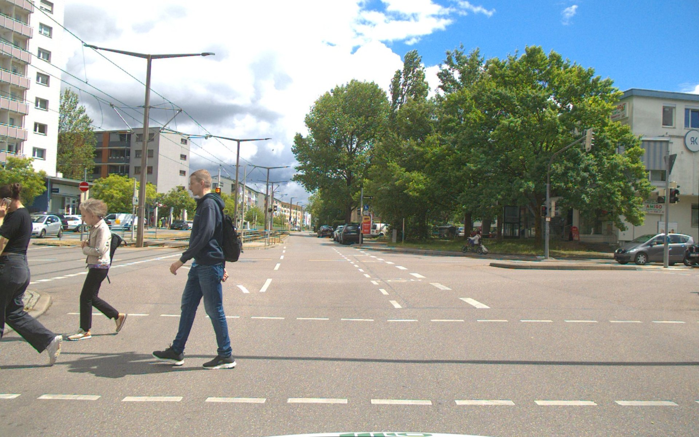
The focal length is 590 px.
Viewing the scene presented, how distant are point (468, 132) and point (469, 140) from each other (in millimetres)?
833

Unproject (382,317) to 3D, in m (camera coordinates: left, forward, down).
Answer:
(-0.43, 9.28, 1.55)

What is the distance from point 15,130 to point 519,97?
55199mm

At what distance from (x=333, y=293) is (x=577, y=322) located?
5.09m

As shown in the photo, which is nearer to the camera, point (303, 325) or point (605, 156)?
point (303, 325)

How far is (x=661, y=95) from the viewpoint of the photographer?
40.3 meters

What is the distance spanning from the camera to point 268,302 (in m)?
10.6

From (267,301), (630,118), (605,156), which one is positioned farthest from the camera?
(630,118)

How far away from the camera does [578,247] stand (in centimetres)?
3938

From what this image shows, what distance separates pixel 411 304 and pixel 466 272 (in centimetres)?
761

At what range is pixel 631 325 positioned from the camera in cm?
870

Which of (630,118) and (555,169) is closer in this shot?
(555,169)

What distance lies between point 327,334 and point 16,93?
70624mm

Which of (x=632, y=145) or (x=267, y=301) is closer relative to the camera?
(x=267, y=301)

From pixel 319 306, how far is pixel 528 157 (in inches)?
1047

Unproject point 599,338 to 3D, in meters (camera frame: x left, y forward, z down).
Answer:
(-3.20, 7.70, 1.54)

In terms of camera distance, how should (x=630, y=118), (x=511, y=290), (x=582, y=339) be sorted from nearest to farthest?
1. (x=582, y=339)
2. (x=511, y=290)
3. (x=630, y=118)

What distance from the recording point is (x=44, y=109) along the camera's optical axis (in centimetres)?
6938

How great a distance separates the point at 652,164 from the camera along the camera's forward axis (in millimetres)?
39553

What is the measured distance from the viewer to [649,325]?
877 centimetres

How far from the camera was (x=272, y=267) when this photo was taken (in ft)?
64.5

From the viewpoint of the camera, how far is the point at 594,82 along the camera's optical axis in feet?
110

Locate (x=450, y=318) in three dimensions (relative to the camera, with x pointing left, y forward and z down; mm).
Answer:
(-1490, 9218, 1546)
